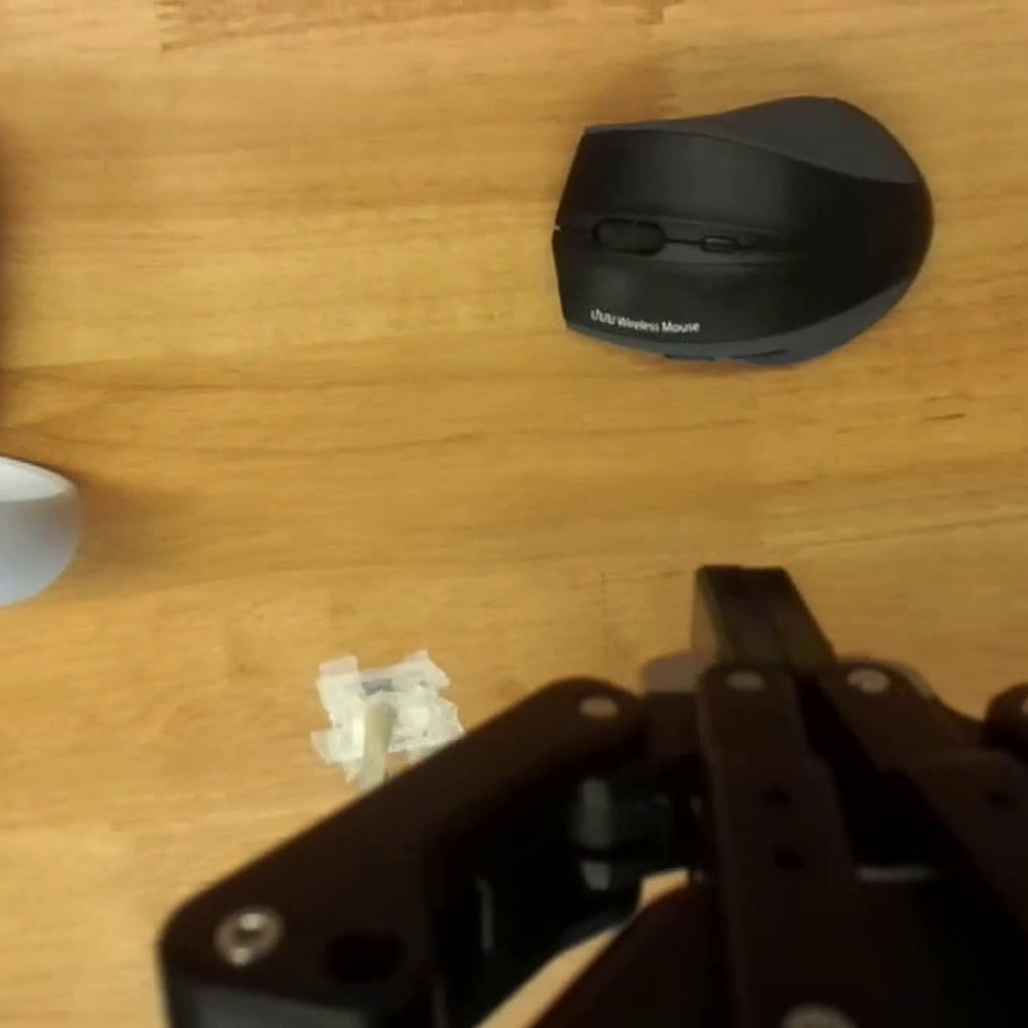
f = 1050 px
- how long the mouse at 743,216 in real life
Options: 0.10 m | 0.06 m
- 0.10 m
